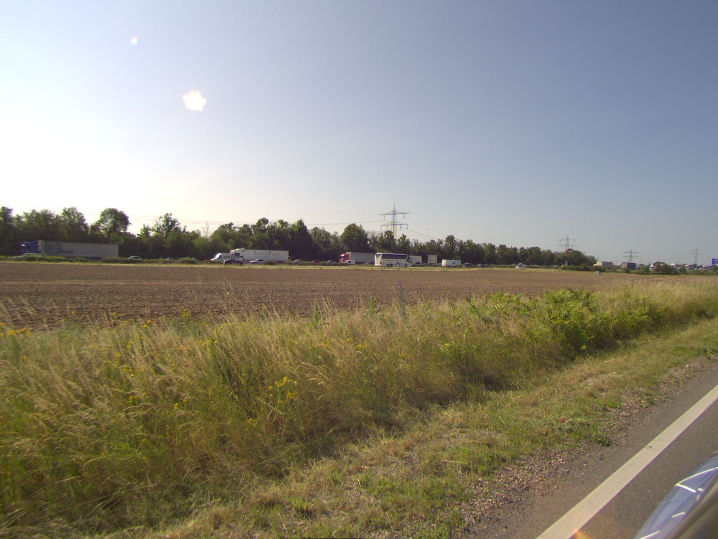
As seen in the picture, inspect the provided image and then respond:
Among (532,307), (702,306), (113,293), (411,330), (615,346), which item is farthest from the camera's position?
(702,306)

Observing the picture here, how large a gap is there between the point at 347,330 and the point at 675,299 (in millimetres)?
13495

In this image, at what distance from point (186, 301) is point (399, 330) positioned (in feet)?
27.9

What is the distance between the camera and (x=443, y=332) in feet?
24.5

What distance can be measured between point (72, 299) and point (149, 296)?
86.2 inches

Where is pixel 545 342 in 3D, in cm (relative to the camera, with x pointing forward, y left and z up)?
(831, -335, -126)

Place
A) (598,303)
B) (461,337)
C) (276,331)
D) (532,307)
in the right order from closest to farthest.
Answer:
(276,331), (461,337), (532,307), (598,303)

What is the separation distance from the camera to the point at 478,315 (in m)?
8.55

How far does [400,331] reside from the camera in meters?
6.64

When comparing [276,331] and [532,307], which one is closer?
[276,331]

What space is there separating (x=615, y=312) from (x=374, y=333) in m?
6.63

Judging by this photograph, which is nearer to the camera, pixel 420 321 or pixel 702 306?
pixel 420 321

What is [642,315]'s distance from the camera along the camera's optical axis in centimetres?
1194

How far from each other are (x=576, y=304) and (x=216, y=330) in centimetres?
823

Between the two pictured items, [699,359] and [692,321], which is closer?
[699,359]

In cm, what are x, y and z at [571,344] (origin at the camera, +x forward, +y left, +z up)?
(919, -424, -143)

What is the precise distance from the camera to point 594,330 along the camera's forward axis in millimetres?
9609

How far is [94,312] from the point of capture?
32.3ft

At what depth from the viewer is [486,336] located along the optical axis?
23.3 feet

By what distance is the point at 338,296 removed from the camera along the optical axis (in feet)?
57.2

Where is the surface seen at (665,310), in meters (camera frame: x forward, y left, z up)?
(13.53, -8.88, -1.13)

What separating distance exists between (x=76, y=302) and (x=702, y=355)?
14002 millimetres

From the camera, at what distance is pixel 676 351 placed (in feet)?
28.4
